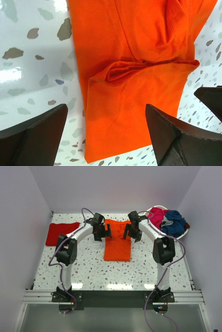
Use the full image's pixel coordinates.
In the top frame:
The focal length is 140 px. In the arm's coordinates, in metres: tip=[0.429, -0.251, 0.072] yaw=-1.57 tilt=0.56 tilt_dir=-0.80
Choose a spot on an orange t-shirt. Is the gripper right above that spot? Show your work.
Orange t-shirt: pixel (138, 41)
Going straight down, the gripper lands at: (95, 91)
Offset right in the picture ≈ 0.062 m
Offset up in the picture ≈ 0.060 m
Picture right, in the arm's axes = (cos(yaw), sin(yaw)) = (cos(-1.57), sin(-1.57)) = (0.001, -1.000)
Picture up, in the arm's axes = (-sin(yaw), cos(yaw)) = (1.000, 0.001)
Move = offset right × picture right + offset up × picture up = 0.062 × (0.001, -1.000) + 0.060 × (1.000, 0.001) = (0.060, -0.062) m
Target = tip + move = (0.429, -0.251) + (0.060, -0.062) = (0.489, -0.313) m
Distance to move = √(0.060² + (-0.062)²) = 0.086 m
Lined up (within 0.02 m)? 0.086 ≥ 0.02, so no
